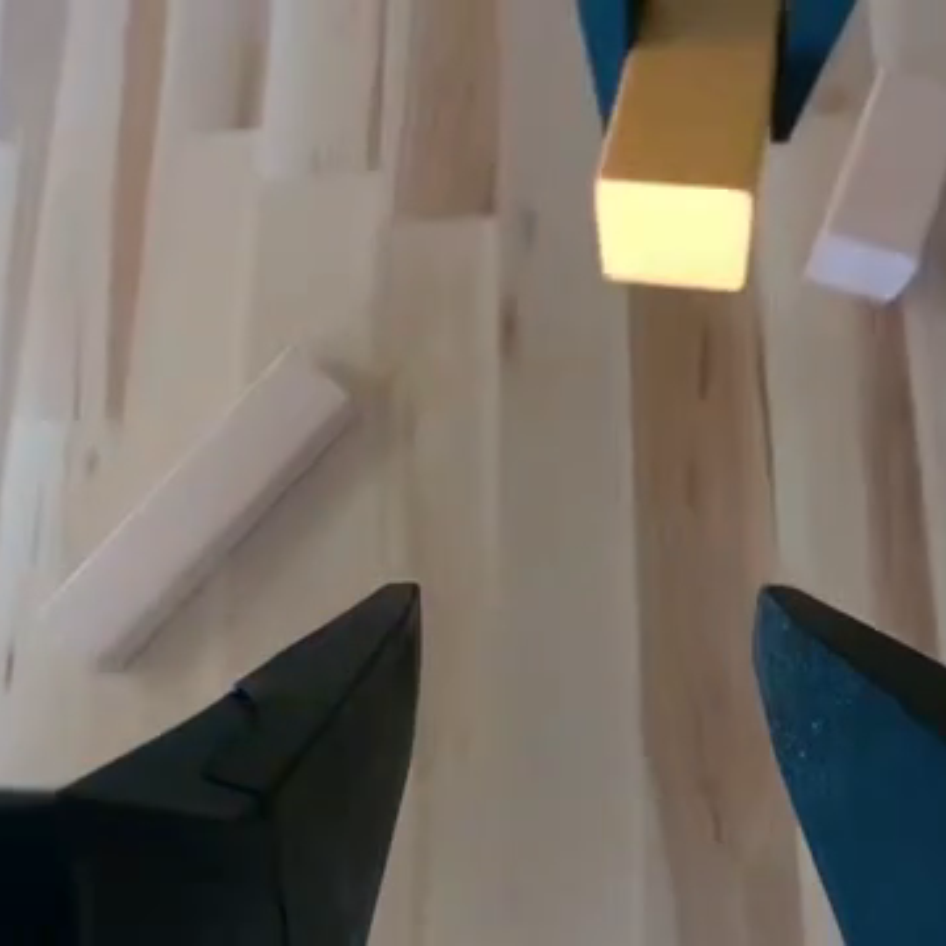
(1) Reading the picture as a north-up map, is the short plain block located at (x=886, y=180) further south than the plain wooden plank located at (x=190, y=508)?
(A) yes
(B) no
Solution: B
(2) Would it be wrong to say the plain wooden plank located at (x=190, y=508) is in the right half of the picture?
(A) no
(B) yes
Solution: B
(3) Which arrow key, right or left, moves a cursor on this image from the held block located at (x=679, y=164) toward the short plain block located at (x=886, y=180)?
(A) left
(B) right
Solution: B
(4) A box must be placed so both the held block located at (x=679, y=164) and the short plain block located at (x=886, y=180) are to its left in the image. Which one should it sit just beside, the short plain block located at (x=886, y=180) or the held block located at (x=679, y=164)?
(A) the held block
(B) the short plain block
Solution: B
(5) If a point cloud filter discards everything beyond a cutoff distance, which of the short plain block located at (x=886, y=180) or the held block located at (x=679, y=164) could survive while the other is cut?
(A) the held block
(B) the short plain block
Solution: A
